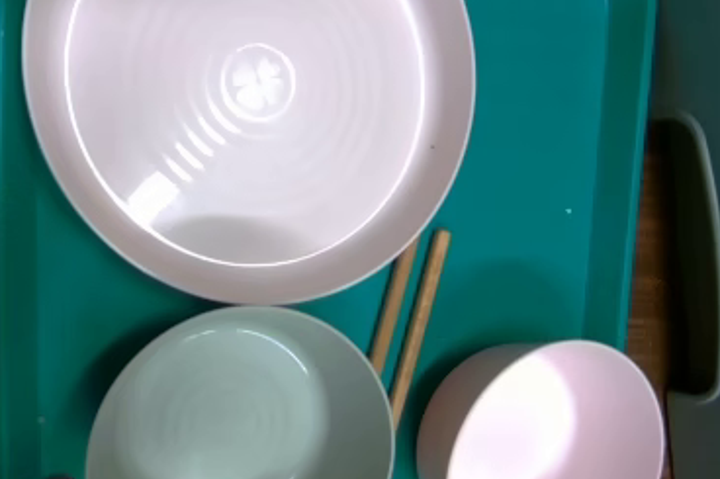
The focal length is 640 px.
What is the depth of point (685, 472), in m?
0.359
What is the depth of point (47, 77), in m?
0.235
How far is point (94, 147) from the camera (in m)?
0.249
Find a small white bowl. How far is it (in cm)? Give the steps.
Pixel: (544, 421)
Endpoints: (430, 408), (660, 471)
Size in the image = √((660 - 430)² + (471 - 408)²) = 238 px
Actual size ≈ 11.6 cm
Depth = focal length · actual size / size in the image = 640 · 11.6 / 238 = 31.2 cm
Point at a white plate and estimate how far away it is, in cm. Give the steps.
Pixel: (253, 65)
Endpoints: (32, 116), (470, 116)
Size in the image = 470 - 32 = 438 px
Actual size ≈ 18.1 cm
Depth = focal length · actual size / size in the image = 640 · 18.1 / 438 = 26.4 cm
